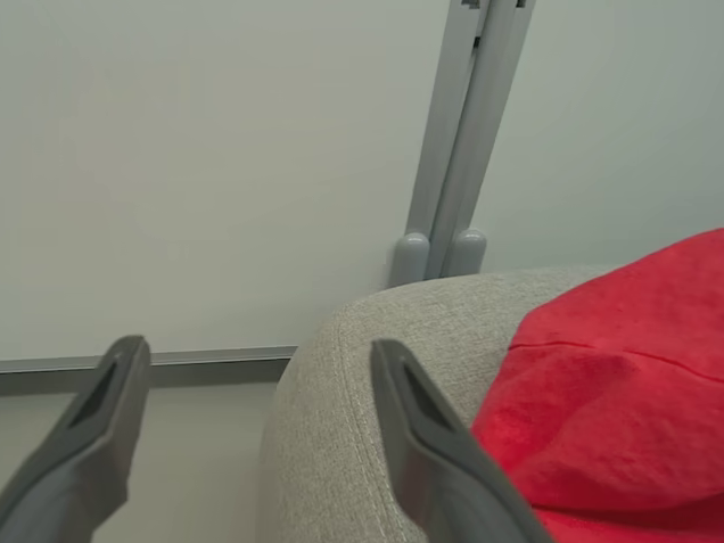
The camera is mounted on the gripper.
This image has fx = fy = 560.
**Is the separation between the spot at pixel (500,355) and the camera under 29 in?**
yes

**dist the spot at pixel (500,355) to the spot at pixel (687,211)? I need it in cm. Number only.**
54.3

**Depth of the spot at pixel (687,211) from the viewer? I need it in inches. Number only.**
29.2

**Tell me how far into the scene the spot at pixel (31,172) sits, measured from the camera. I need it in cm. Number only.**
49.6

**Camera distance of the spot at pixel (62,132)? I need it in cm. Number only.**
48.7

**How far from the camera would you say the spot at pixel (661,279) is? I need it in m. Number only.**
0.247

